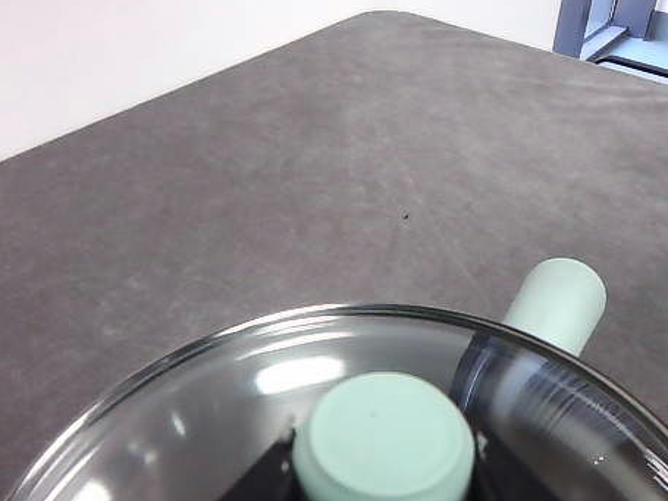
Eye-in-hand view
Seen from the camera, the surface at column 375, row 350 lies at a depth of 18.1 cm.
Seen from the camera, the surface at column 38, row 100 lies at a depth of 55.8 cm.
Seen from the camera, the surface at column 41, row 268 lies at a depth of 44.2 cm.
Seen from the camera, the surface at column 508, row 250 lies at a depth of 46.0 cm.
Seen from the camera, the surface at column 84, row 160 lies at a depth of 55.2 cm.
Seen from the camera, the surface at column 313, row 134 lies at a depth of 59.4 cm.
